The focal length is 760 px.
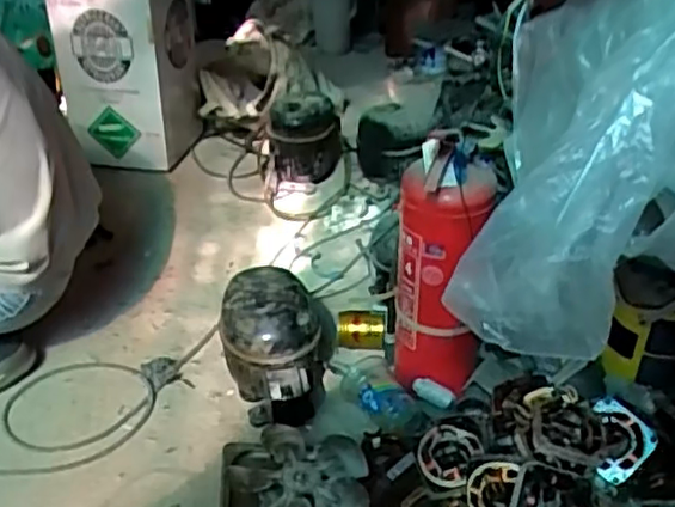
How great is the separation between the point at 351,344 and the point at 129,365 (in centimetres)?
36.2

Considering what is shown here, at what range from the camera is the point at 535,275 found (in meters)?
0.61

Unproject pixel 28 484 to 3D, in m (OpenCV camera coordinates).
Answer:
(-0.423, 0.316, 1.025)

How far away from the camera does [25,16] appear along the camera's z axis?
5.547ft

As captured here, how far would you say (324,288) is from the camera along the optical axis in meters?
1.38

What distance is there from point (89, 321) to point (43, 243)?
31.3 cm

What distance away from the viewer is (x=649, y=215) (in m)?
0.61

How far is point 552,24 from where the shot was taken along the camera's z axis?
29.17 inches

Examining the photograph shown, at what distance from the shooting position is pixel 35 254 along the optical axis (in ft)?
3.27

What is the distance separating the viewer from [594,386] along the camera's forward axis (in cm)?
116.3

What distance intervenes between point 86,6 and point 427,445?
35.73 inches

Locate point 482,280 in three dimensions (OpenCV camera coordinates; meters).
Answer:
(0.119, 0.022, 0.638)

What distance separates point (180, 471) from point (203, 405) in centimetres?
12.2

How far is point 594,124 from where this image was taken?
59.2 centimetres

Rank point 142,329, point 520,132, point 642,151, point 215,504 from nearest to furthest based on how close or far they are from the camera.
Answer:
point 642,151 → point 520,132 → point 215,504 → point 142,329

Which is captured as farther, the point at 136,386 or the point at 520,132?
the point at 136,386

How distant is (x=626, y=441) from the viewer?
3.111ft

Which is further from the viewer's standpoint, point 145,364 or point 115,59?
point 115,59

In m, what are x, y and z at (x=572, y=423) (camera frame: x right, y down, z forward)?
(0.280, 0.203, 0.925)

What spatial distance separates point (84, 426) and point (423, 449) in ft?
1.66

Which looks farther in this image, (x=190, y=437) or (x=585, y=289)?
(x=190, y=437)

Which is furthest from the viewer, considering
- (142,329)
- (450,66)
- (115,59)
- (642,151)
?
(450,66)

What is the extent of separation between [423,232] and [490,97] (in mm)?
939
